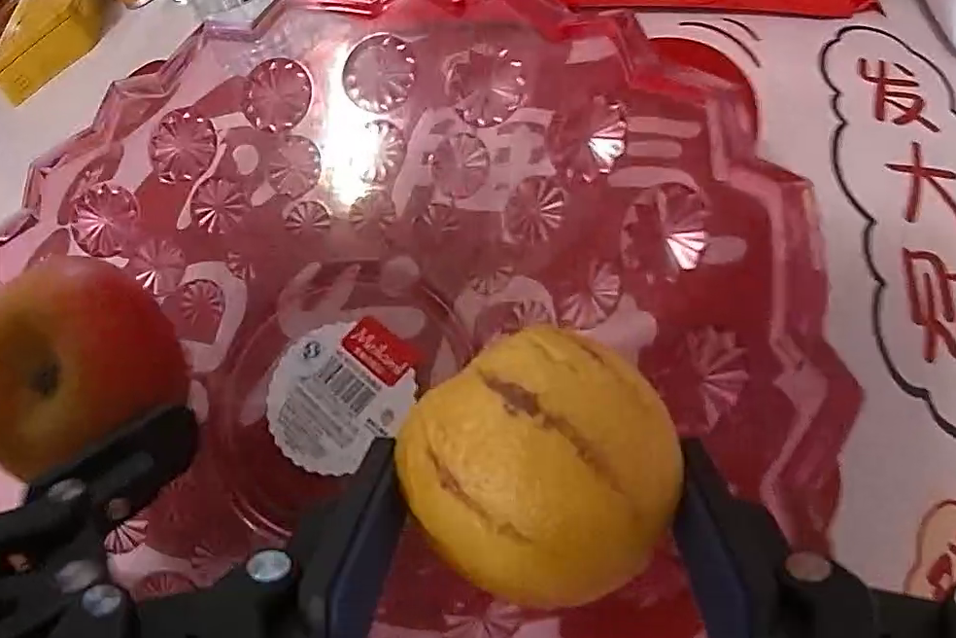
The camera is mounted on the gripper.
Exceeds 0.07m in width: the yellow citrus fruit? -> No.
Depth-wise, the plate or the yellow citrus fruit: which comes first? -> yellow citrus fruit
